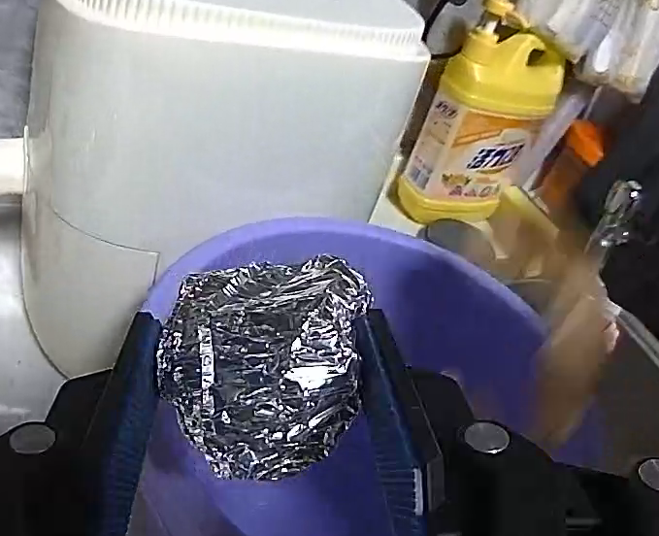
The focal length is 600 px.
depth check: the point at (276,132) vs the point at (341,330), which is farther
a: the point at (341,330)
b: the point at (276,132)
b: the point at (276,132)
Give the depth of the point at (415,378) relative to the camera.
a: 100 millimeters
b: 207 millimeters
a: 100 millimeters
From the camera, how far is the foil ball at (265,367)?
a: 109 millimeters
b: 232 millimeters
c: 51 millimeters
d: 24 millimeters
a: 109 millimeters
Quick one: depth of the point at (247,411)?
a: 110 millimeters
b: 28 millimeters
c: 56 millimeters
a: 110 millimeters
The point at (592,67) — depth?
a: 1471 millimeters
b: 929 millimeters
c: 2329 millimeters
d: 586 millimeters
d: 586 millimeters
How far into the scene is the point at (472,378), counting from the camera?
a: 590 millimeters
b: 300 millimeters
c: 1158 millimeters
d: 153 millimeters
b: 300 millimeters
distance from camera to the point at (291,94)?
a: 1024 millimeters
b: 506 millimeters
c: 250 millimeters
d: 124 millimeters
c: 250 millimeters
